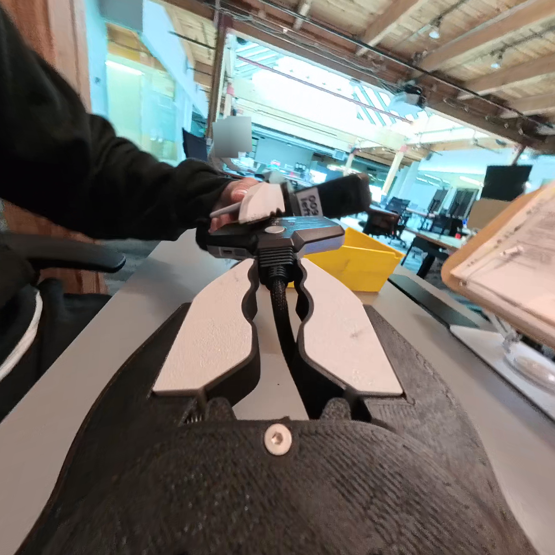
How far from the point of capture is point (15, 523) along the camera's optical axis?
123mm

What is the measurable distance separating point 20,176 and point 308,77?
6358mm

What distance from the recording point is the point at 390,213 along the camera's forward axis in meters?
3.486

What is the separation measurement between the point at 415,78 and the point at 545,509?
21.288ft

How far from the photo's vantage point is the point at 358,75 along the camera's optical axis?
14.901 ft

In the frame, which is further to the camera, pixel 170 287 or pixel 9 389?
pixel 170 287

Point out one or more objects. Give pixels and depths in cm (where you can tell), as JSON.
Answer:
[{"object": "braided hdmi cable", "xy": [281, 315]}, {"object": "grey table", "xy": [119, 315], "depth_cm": 27.8}, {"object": "switch", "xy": [301, 228], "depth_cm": 16.2}, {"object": "yellow bin", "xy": [354, 264], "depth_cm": 46.9}]

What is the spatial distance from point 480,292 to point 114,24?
6.003 m

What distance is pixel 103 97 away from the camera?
4001mm

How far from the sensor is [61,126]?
0.274 metres

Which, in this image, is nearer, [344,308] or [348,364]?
[348,364]

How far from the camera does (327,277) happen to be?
0.111m

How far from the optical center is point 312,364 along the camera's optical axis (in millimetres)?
70

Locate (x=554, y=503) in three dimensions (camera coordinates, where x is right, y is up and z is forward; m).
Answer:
(0.240, -0.195, 0.202)

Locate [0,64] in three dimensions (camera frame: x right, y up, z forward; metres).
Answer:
(-0.258, 0.199, 0.217)

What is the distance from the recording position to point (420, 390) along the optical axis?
63 millimetres

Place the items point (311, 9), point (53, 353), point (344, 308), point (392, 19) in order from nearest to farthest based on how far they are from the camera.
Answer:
point (344, 308)
point (53, 353)
point (392, 19)
point (311, 9)

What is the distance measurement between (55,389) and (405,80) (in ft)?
21.591
